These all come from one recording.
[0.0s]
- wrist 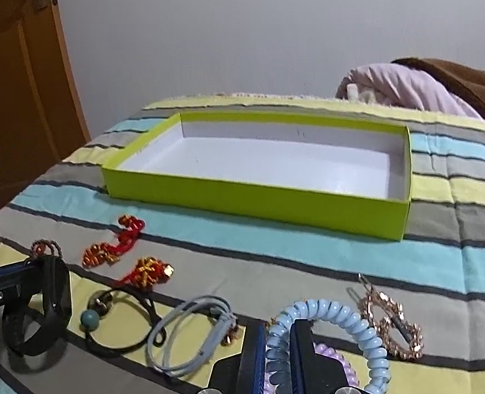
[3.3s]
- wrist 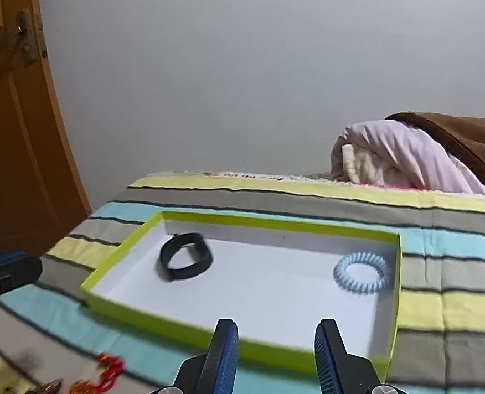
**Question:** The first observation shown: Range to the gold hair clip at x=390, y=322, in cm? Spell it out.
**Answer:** seventeen centimetres

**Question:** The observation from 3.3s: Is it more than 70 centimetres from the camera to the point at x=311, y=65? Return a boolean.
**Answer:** true

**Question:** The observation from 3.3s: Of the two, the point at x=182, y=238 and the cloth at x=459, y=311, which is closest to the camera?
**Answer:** the cloth at x=459, y=311

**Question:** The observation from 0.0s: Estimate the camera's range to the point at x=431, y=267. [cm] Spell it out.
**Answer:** twenty centimetres

